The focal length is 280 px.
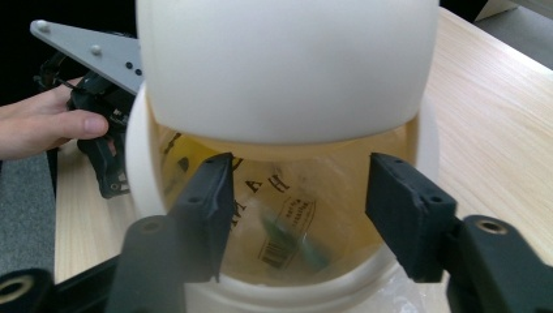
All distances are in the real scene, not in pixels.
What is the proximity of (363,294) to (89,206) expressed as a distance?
0.282 meters

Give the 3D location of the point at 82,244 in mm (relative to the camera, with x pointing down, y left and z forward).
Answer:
(79, 172, 251)

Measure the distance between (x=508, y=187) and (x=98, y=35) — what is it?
14.56 inches

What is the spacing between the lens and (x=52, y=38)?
17.0cm

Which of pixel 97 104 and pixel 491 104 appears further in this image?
pixel 491 104

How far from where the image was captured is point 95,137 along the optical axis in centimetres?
21.6

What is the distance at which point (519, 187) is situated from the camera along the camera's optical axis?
270mm

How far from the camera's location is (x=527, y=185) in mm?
271

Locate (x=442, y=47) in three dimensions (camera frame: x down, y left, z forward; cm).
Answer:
(-15.7, -24.1, 40.7)

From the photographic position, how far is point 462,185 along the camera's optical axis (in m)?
0.273

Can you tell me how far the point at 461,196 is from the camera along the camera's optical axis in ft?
0.876

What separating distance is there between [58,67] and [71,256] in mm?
164

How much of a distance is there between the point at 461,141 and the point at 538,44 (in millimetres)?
1588

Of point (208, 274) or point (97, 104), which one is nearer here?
point (208, 274)

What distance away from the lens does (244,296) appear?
78mm

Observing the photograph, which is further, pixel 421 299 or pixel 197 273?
pixel 421 299

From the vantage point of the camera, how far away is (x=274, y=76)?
0.064 meters
